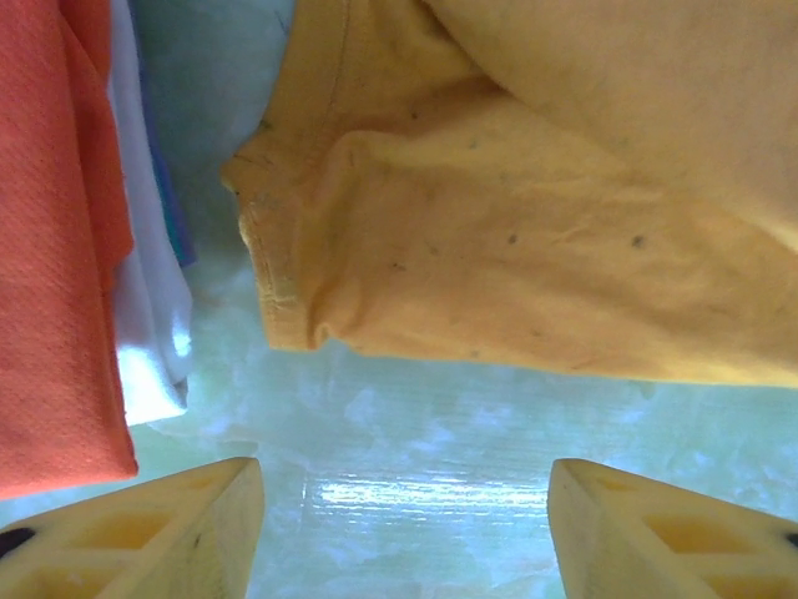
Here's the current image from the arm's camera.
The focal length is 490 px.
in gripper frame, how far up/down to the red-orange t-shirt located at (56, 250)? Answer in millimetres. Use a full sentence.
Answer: For the arm to point straight at the red-orange t-shirt located at (56, 250), its up/down shift in the tool frame is 31 mm up.
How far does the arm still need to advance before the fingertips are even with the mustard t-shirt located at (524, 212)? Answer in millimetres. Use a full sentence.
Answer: Counting only the direction the gripper points, the mustard t-shirt located at (524, 212) is ahead of the jaw tips by 93 mm.
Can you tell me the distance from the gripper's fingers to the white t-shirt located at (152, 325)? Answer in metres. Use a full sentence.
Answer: The straight-line distance between the gripper tips and the white t-shirt located at (152, 325) is 0.083 m.
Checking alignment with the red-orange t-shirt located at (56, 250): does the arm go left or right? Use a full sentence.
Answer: To grasp the red-orange t-shirt located at (56, 250), the jaws have to slide left.
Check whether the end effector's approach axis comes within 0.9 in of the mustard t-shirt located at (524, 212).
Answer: No.
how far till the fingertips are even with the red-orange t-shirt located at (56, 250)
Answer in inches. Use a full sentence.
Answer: Along the tool axis, the red-orange t-shirt located at (56, 250) sits beyond the tool tip by 1.0 in.
